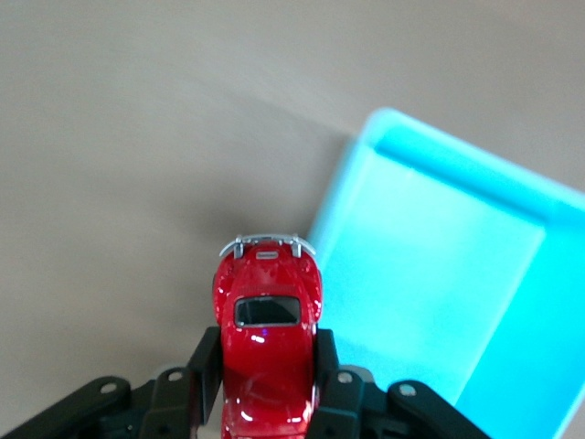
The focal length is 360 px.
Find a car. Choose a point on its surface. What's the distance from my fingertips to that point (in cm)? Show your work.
Where the fingertips would meet: pixel (271, 349), depth ≈ 16.4 cm
Car: pixel (265, 352), depth ≈ 12.7 cm
Forward = object depth − fingertip depth = 12.7 − 16.4 = -3.7 cm
Right of the fingertips ≈ 0.0 cm
Down from the fingertips ≈ -1.2 cm
Distance = √(forward² + right² + down²) = √((-3.7)² + 0.0² + (-1.2)²) = 3.9 cm
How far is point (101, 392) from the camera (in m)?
0.105
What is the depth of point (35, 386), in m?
0.347
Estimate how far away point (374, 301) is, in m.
0.354
